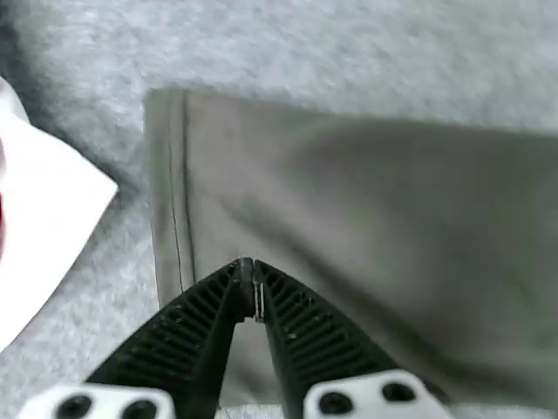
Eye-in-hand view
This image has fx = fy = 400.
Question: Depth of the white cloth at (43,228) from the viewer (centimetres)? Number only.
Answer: 18.2

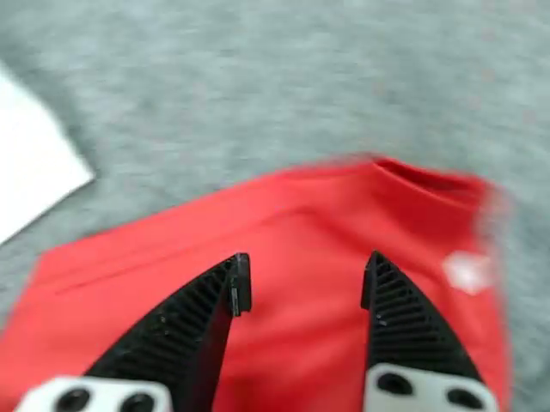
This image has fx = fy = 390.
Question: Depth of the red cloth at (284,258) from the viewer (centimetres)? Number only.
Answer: 18.0

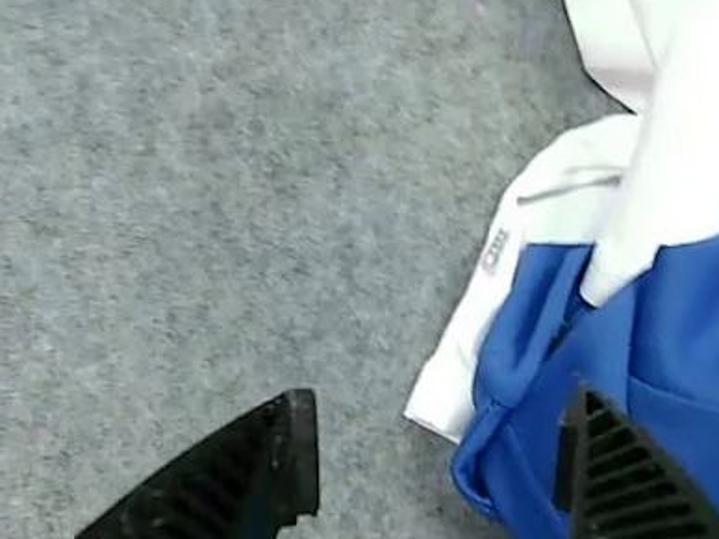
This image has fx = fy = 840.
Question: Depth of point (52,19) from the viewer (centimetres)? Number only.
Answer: 24.3

